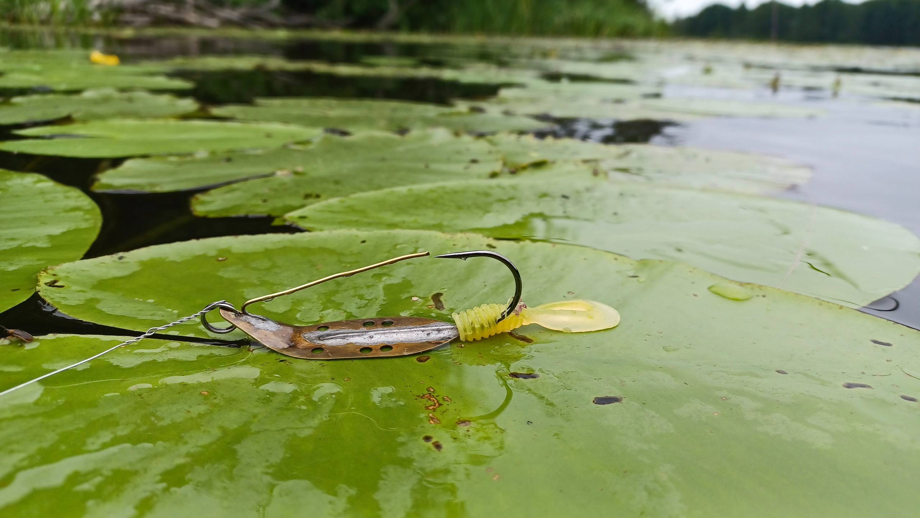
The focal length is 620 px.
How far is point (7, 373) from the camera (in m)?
0.132
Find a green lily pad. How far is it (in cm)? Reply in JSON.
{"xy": [375, 114], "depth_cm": 45.7}
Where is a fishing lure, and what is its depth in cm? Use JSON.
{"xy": [408, 327], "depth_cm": 15.4}
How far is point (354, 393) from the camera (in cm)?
13.5
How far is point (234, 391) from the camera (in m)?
0.132
